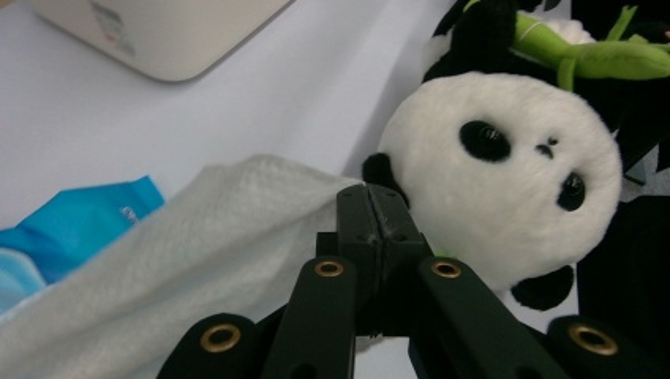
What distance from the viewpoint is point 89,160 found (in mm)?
233

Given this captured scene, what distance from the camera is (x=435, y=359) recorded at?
0.220 ft

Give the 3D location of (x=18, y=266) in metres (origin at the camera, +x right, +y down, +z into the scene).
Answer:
(-0.124, 0.030, 0.133)

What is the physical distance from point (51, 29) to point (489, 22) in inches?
13.26

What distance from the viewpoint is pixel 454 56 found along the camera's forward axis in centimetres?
22.1

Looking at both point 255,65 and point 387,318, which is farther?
point 255,65

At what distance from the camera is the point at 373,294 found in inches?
3.16

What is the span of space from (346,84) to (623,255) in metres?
0.326

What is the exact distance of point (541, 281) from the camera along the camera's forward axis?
0.608 feet

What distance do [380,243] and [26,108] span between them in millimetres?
292

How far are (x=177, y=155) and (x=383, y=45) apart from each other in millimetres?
228

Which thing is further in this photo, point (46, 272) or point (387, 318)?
point (46, 272)

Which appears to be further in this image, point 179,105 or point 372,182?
point 179,105

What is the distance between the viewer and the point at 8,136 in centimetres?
23.1

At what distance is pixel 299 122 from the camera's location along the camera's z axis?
282mm

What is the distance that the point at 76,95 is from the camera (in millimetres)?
256

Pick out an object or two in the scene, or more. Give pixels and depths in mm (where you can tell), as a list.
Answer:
- white wipe (196, 261)
- blue packet (78, 226): 149 mm

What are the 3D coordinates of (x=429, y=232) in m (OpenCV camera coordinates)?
(0.051, 0.024, 0.188)
